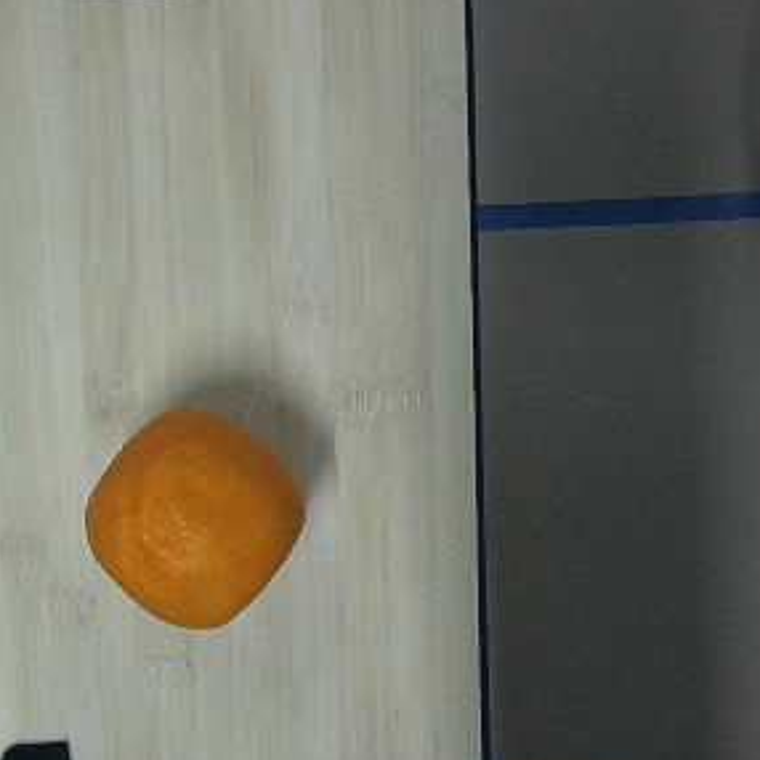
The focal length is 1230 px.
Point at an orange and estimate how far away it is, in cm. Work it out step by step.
Location: (195, 519)
Opposite edges: (130, 598), (256, 440)
Apparent size = sqrt((256 - 130)**2 + (598 - 440)**2) = 202 px
True size ~ 6.9 cm
Distance from the camera = focal length * true size / apparent size = 1230 * 6.9 / 202 = 42.0 cm
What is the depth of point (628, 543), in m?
0.49
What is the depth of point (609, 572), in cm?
48.9
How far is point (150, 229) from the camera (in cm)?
45.9
